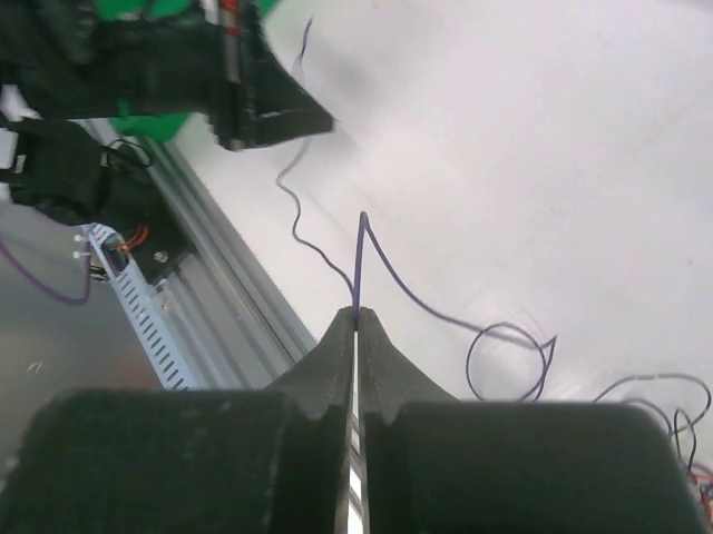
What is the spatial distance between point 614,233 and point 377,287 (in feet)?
0.635

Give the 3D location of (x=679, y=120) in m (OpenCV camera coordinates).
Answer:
(0.244, -0.116, 0.327)

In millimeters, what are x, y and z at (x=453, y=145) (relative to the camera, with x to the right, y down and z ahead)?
(87, -115, 391)

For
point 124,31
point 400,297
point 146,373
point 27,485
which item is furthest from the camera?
point 146,373

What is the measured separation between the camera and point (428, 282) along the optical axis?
374 mm

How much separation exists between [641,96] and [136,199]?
0.491 m

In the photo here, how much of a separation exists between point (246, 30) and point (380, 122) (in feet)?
0.576

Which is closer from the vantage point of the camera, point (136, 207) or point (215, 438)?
point (215, 438)

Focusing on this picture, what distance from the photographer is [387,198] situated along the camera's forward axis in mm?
405

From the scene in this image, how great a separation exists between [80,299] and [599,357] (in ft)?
1.844

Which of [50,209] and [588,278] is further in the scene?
[50,209]

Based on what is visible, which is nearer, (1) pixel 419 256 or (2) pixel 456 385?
(2) pixel 456 385

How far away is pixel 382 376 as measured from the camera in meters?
0.088

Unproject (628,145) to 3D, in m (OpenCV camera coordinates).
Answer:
(0.212, -0.100, 0.337)

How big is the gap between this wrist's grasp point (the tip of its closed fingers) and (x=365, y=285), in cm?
24.6

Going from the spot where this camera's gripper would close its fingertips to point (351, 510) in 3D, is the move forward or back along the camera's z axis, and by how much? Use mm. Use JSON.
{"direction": "back", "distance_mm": 53}

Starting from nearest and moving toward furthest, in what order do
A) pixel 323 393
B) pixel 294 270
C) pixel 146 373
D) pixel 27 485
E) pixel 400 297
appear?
pixel 27 485
pixel 323 393
pixel 400 297
pixel 294 270
pixel 146 373

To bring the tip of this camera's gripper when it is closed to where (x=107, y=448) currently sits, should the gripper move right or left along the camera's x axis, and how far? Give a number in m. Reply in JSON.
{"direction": "left", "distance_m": 0.017}

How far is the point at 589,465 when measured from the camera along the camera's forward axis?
30 mm

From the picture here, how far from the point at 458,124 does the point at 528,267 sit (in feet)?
0.481

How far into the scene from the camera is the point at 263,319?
428 mm

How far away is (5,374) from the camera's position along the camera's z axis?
555 mm

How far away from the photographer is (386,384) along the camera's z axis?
8.4cm

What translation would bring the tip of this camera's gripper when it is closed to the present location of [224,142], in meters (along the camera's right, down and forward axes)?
(-0.094, -0.110, 0.159)

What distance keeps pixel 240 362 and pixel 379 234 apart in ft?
0.607

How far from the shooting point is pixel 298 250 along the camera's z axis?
43.0 centimetres

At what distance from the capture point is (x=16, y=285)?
1.924 feet
